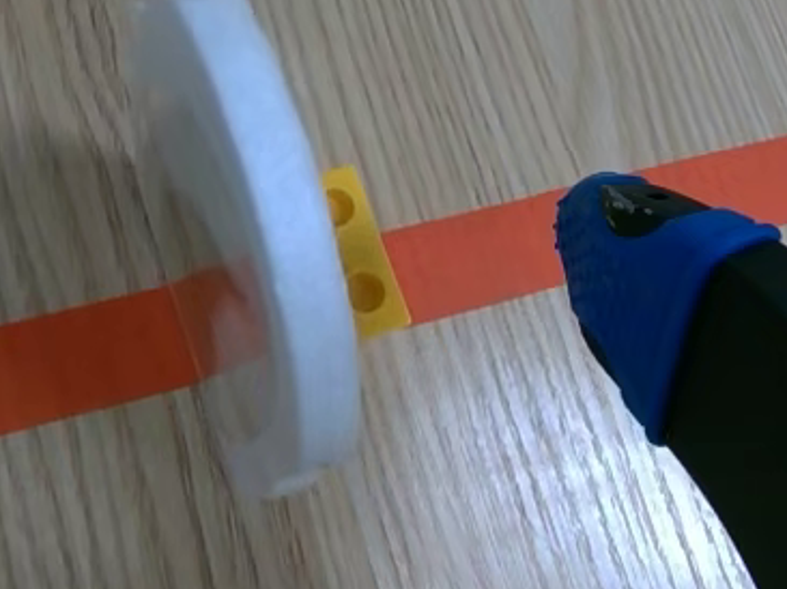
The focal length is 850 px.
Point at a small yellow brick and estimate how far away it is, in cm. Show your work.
Pixel: (364, 265)
Edge pixels: (332, 168), (386, 329)
Size in the image = √((386 − 332)² + (329 − 168)²) = 170 px
Physical size ≈ 3.1 cm
Distance = focal length × physical size ÷ size in the image = 850 × 3.1 ÷ 170 = 15.5 cm
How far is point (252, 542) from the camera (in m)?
0.158
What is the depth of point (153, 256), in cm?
17.0
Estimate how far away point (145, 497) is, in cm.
15.7
